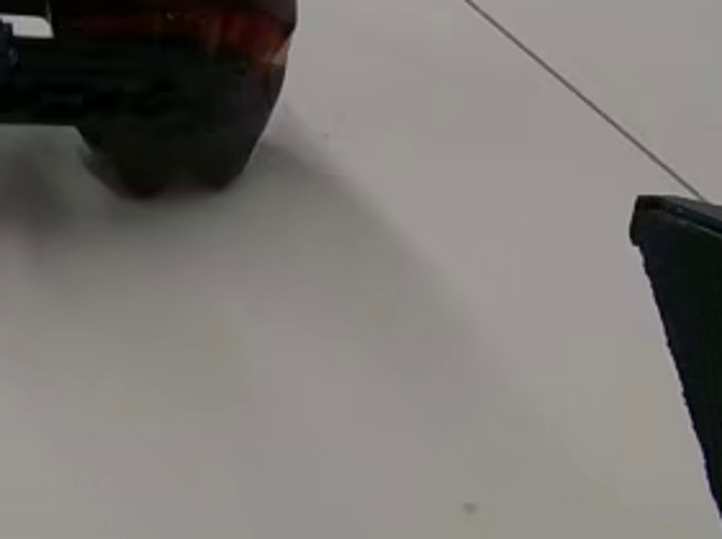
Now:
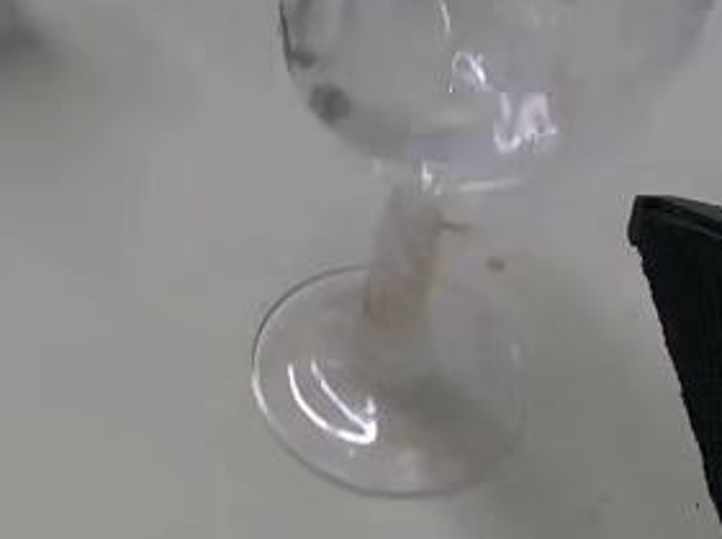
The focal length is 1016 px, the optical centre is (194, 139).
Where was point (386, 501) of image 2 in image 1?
out of view
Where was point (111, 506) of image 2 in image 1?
out of view
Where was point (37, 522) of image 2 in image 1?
out of view
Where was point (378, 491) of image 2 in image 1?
out of view
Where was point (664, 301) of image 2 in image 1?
on the gripper
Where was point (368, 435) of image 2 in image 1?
out of view
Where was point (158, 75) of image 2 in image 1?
out of view
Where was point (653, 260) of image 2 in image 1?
on the gripper
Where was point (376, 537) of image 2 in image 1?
out of view
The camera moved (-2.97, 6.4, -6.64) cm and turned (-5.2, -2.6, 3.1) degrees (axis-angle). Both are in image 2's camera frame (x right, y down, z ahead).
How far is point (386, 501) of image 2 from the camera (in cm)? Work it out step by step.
Match in image 1: out of view, so can't triangulate
Estimated depth ≈ 23.2 cm
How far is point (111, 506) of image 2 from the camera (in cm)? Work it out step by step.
Match in image 1: out of view, so can't triangulate
Estimated depth ≈ 23.2 cm
